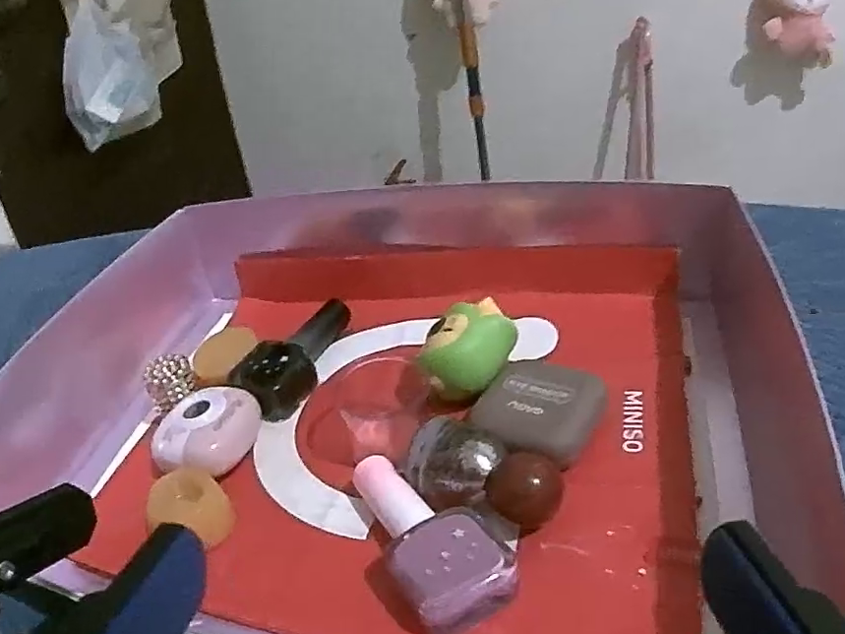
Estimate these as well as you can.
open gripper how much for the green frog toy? 4.3 cm.
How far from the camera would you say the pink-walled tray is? 16.9 cm.
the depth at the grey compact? 23.0 cm.
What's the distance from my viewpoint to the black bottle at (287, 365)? 27.5 cm.
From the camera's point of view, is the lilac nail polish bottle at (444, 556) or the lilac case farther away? The lilac case.
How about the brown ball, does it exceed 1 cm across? Yes.
